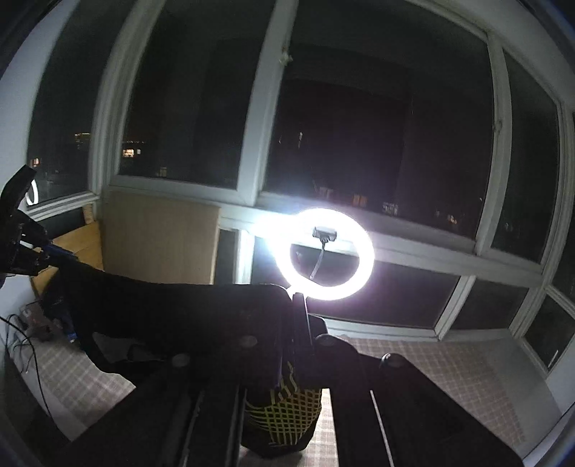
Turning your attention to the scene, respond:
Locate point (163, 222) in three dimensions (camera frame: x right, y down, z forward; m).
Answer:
(-0.415, -0.058, 0.654)

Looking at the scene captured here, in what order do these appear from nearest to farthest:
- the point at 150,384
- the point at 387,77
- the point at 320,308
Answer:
the point at 150,384 < the point at 387,77 < the point at 320,308

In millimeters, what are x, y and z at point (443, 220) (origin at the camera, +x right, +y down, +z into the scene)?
(518, -64, 612)

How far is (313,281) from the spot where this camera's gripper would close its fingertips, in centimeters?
49.1

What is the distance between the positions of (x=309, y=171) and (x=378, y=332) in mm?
644

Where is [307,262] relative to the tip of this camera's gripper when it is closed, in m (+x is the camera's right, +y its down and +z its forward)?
(0.052, 0.029, 0.508)

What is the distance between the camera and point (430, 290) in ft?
2.356

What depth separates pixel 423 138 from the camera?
54.9 centimetres

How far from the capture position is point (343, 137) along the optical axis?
588 millimetres

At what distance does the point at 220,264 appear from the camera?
75.0 cm

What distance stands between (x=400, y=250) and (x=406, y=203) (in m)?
0.147

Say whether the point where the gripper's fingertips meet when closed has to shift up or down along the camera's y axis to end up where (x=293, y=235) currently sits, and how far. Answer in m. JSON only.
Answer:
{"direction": "up", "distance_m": 0.048}

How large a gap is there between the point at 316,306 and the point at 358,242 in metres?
0.389

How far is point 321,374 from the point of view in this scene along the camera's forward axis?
65 mm

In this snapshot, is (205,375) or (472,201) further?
(472,201)

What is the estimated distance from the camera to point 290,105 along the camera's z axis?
0.578 meters

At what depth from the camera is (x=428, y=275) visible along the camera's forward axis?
69.8 centimetres

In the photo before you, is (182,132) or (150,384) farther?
(182,132)

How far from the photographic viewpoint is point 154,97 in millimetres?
593

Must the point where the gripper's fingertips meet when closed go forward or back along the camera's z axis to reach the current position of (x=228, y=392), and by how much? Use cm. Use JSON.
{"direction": "back", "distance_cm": 7.6}

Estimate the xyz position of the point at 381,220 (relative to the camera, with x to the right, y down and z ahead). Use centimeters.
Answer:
(27.9, -5.7, 63.0)

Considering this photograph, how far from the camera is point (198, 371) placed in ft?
0.215

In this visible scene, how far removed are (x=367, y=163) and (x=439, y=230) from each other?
1.078 ft

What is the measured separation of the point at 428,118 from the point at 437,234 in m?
0.381

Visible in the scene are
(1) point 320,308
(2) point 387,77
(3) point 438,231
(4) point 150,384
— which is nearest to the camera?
(4) point 150,384

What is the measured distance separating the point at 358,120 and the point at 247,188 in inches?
15.36
